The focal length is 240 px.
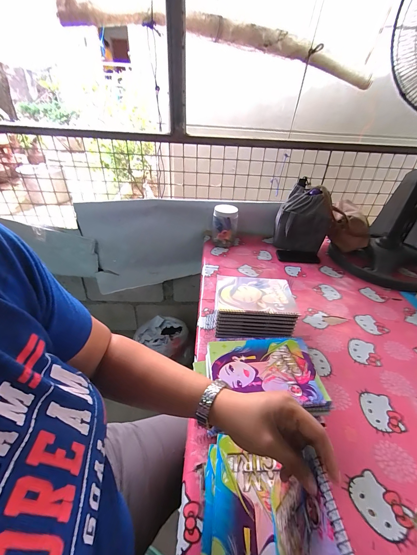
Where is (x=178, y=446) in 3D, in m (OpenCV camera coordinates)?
(-0.057, 0.323, 0.465)

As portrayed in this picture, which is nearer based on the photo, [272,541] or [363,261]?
[272,541]

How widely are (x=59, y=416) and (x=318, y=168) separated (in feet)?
3.817

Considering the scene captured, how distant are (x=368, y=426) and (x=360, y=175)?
987mm

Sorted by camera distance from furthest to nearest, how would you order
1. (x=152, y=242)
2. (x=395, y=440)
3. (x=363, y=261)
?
(x=152, y=242), (x=363, y=261), (x=395, y=440)

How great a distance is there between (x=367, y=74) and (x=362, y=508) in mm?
2399

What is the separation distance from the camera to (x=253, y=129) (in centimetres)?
222.2

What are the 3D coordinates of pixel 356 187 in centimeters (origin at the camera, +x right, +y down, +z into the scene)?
(65.1, -39.7, 107.5)

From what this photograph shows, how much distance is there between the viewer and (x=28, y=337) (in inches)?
8.61

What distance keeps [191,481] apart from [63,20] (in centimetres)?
206.5

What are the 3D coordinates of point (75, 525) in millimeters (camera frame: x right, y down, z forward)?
(-105, 196, 193)

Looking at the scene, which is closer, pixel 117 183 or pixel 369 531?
pixel 369 531

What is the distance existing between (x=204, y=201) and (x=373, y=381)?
2.853ft

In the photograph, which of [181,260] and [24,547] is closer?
[24,547]

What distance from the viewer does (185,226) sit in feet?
3.661

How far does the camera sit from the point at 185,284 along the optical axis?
131.3 centimetres

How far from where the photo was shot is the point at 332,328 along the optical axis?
0.679 meters

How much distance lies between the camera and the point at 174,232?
112.1cm

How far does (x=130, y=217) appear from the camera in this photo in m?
1.072

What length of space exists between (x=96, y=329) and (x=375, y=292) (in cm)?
86.3

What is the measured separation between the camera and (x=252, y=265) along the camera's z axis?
93.3cm

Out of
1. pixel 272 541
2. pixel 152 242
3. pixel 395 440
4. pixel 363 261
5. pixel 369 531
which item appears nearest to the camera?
pixel 272 541

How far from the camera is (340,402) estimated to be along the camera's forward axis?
51.3cm
